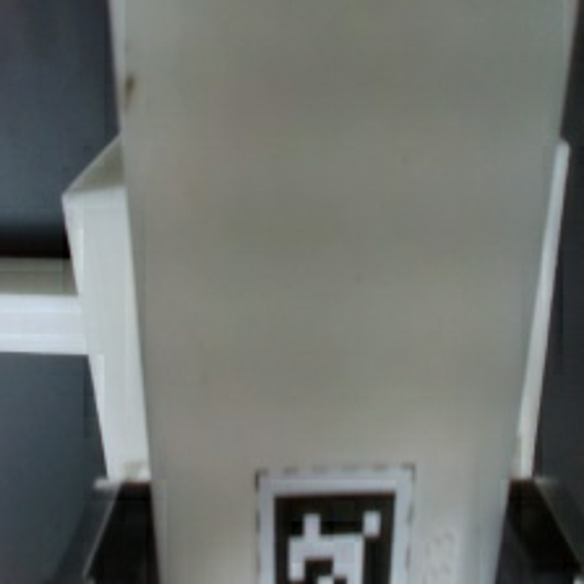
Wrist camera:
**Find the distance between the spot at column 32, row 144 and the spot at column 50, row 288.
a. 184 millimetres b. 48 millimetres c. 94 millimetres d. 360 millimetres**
b.

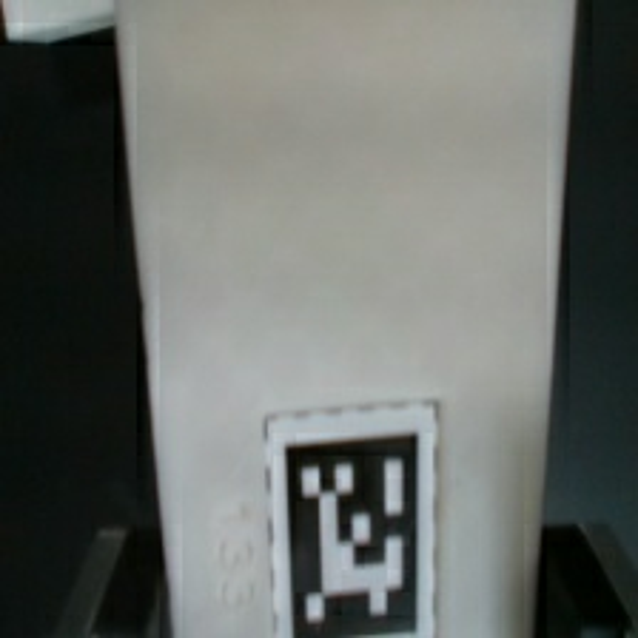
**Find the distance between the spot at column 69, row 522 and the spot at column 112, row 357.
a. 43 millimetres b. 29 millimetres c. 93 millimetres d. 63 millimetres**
d.

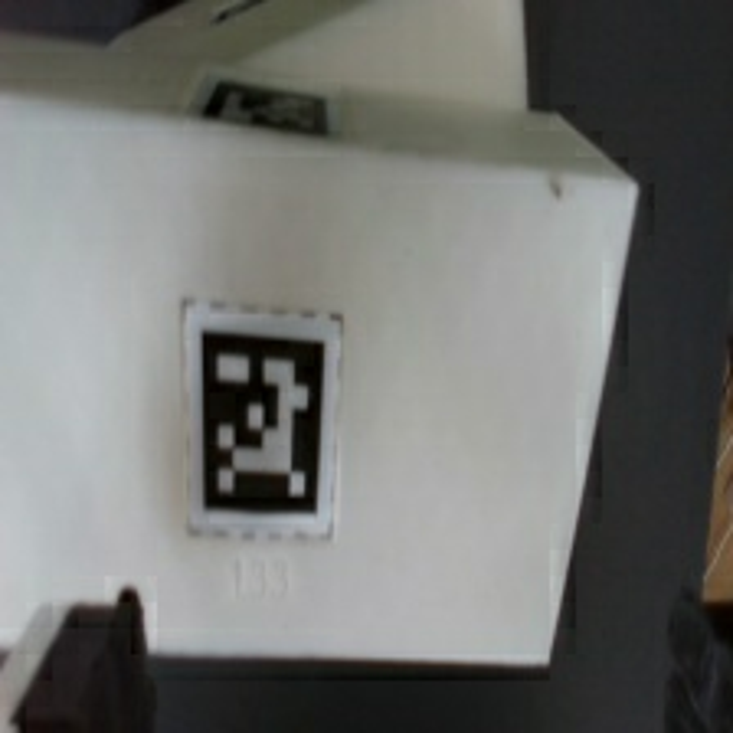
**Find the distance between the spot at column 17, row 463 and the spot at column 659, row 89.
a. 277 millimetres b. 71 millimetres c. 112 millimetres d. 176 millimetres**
a.

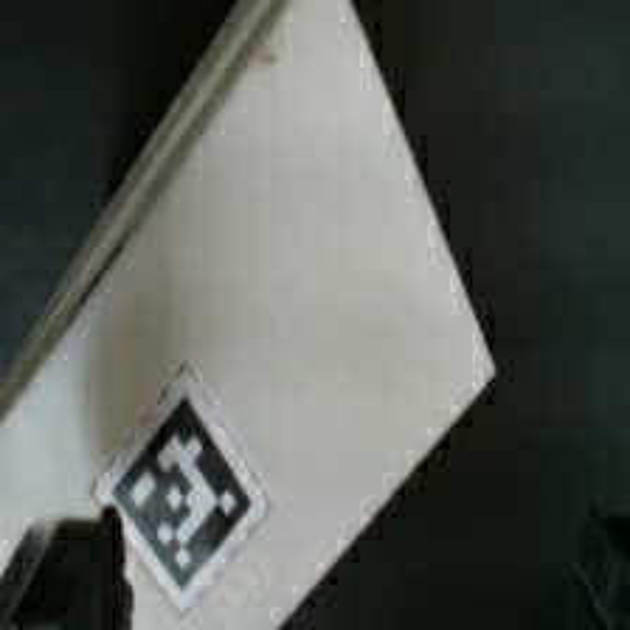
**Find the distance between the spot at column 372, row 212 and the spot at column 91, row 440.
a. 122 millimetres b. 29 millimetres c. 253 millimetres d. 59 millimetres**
d.

